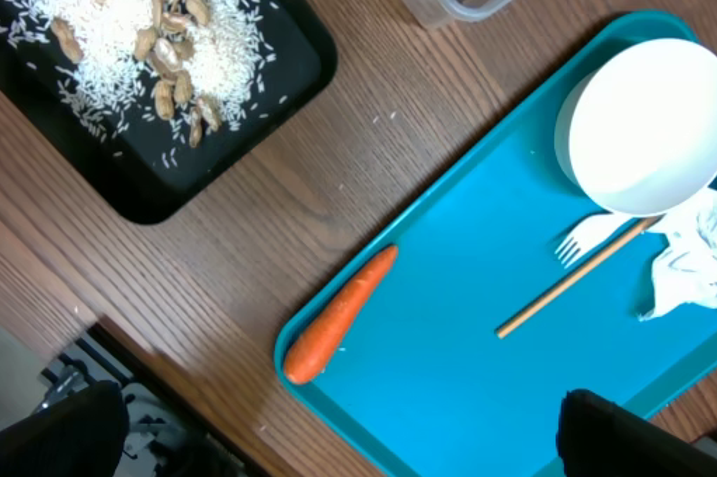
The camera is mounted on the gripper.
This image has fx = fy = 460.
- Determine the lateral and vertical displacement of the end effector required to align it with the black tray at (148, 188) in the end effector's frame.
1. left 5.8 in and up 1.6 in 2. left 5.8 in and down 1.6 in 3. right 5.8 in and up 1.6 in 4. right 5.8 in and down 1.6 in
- 2
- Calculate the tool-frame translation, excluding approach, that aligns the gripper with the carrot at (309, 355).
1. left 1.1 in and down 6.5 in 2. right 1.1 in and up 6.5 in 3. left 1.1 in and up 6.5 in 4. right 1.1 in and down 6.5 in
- 1
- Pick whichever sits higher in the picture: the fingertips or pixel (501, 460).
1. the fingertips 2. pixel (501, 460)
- 1
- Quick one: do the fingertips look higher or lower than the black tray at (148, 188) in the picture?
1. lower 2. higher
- 1
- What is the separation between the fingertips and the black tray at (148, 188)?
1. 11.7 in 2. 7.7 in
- 1
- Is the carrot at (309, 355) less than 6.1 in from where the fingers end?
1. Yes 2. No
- 2
